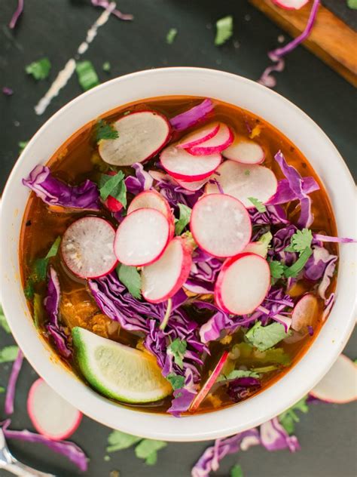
<question>I'd like the distance from the camera to point (108, 373). Reply in plain English.</question>
<answer>Measured from the camera, point (108, 373) is 398 mm away.</answer>
<question>Depth reading at the small purple cabbage piece at pixel (53, 314)? Reply in plain English.</question>
<answer>In camera coordinates, the small purple cabbage piece at pixel (53, 314) has a depth of 406 mm.</answer>
<question>How far into the scene is the sliced radish at pixel (135, 138), counting from the camera? Reply in plain English.</question>
<answer>Seen from the camera, the sliced radish at pixel (135, 138) lies at a depth of 396 mm.</answer>
<question>What's the range from the camera to the green herb bit at pixel (130, 279)? Reply in plain English.</question>
<answer>From the lens, the green herb bit at pixel (130, 279) is about 395 mm away.</answer>
<question>From this vantage point, how far off is the shredded purple cabbage at pixel (62, 190)? Reply in plain English.</question>
<answer>In this image, the depth of the shredded purple cabbage at pixel (62, 190) is roughly 394 mm.</answer>
<question>How far is the lime wedge at pixel (119, 369) away from the shredded purple cabbage at pixel (62, 190)? Reply in plain English.</question>
<answer>distance from the lime wedge at pixel (119, 369) to the shredded purple cabbage at pixel (62, 190) is roughly 87 mm</answer>
